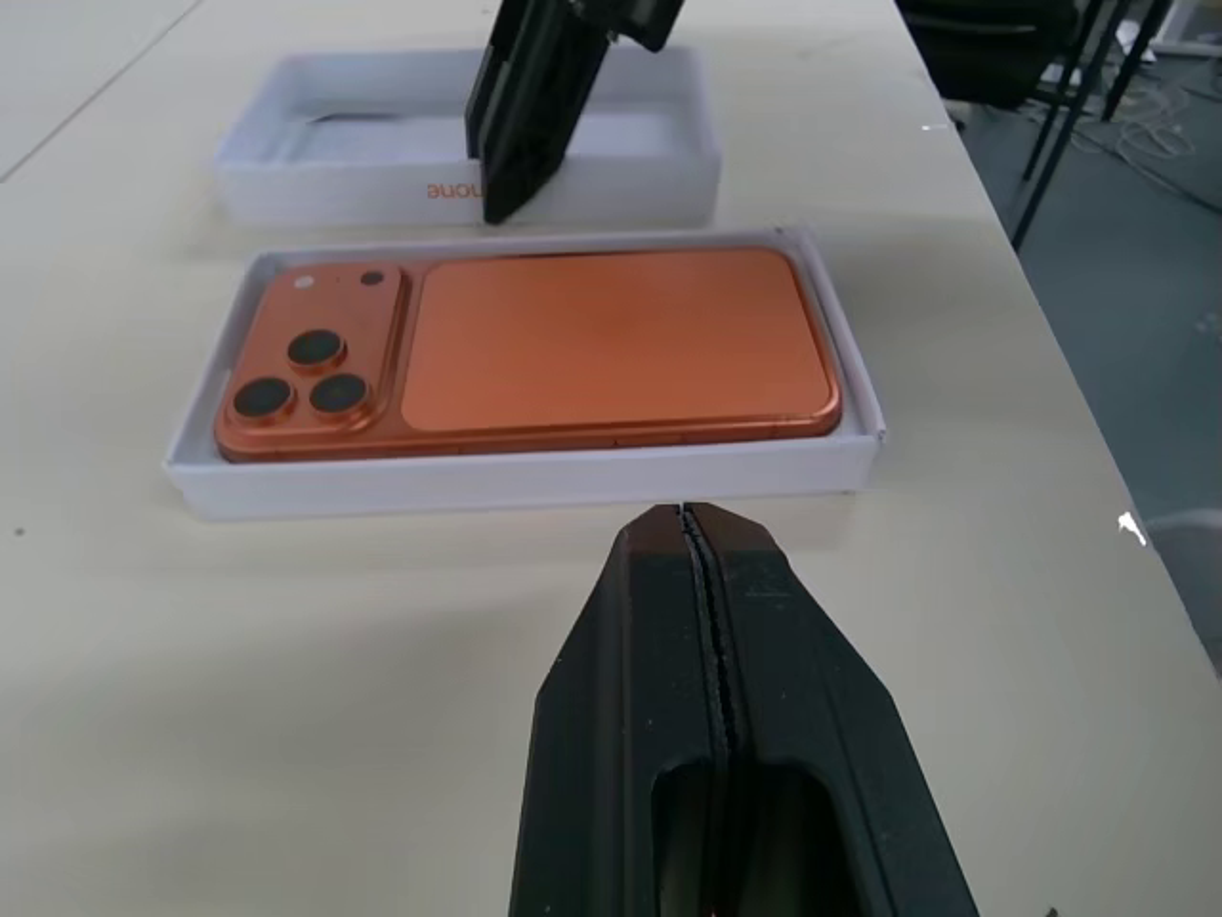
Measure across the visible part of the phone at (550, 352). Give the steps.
True size ≈ 15.5 cm
Opposite edges: (235, 365), (824, 341)
Apparent size = √((824 - 235)² + (365 - 341)²) = 589 px
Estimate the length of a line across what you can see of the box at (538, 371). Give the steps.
True size ≈ 18.0 cm
Opposite edges: (199, 385), (860, 358)
Apparent size = √((860 - 199)² + (385 - 358)²) = 662 px
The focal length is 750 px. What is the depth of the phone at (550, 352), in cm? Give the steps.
Distance from the camera = focal length × true size / apparent size = 750 × 15.5 / 589 = 19.7 cm
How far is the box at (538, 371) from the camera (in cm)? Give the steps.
Distance from the camera = focal length × true size / apparent size = 750 × 18.0 / 662 = 20.4 cm
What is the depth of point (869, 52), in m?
0.377
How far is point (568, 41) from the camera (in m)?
0.221
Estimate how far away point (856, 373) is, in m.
0.201
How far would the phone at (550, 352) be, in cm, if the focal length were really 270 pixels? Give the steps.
Distance from the camera = focal length × true size / apparent size = 270 × 15.5 / 589 = 7.1 cm
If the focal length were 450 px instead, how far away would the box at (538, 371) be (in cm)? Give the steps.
Distance from the camera = focal length × true size / apparent size = 450 × 18.0 / 662 = 12.2 cm
